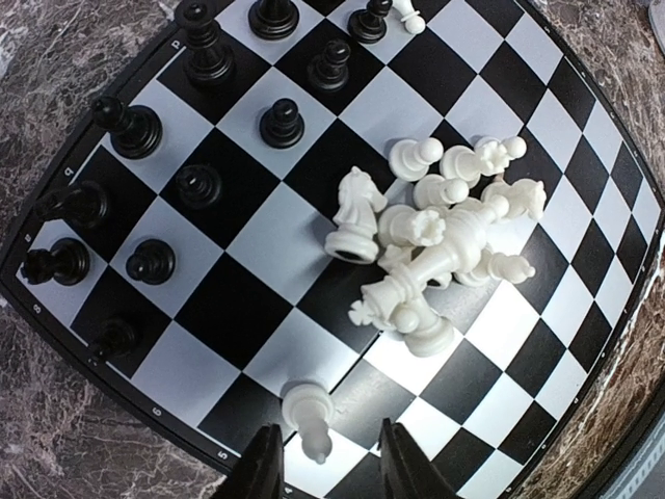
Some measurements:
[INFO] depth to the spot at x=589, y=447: 19 cm
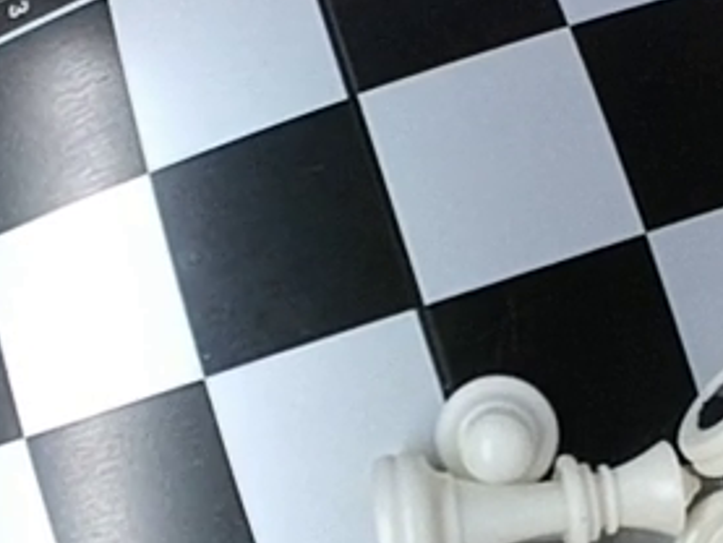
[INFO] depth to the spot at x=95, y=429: 13 cm
